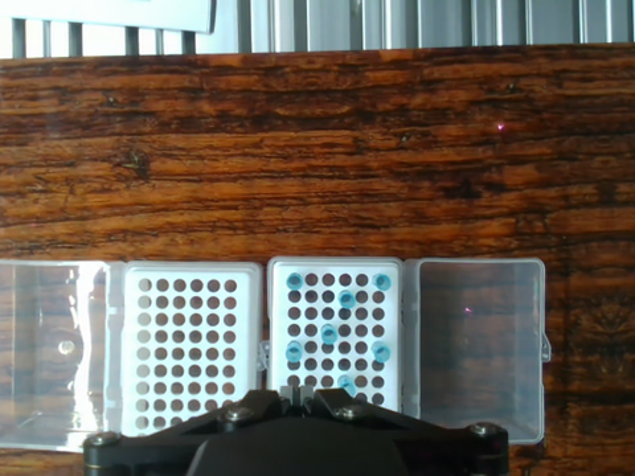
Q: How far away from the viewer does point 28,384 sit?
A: Roughly 41.6 cm.
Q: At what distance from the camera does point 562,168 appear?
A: Roughly 42.9 cm.
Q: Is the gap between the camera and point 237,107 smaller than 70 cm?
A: Yep.
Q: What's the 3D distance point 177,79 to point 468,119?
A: Roughly 20.8 cm.
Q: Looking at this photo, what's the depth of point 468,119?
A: Roughly 42.7 cm.
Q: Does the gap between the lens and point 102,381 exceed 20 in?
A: Nope.
